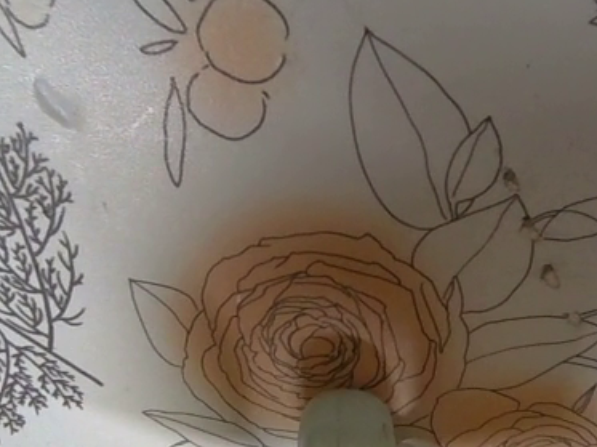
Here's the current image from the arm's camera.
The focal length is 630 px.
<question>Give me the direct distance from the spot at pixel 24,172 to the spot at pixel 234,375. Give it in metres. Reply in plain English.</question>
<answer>The straight-line distance between the spot at pixel 24,172 and the spot at pixel 234,375 is 0.041 metres.</answer>
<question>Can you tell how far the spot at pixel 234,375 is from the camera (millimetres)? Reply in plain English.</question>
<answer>The estimated depth of the spot at pixel 234,375 from the camera is 95 millimetres.</answer>
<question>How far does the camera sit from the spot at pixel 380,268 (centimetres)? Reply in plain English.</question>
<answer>The spot at pixel 380,268 has a depth from the camera of 8.4 centimetres.</answer>
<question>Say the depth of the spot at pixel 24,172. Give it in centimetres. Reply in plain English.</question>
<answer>The range from the camera to the spot at pixel 24,172 is 8.3 centimetres.</answer>
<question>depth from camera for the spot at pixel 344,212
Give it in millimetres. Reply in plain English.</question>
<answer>Measured from the camera, the spot at pixel 344,212 is 81 millimetres away.</answer>
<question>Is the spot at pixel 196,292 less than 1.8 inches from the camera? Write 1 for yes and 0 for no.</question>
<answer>0</answer>
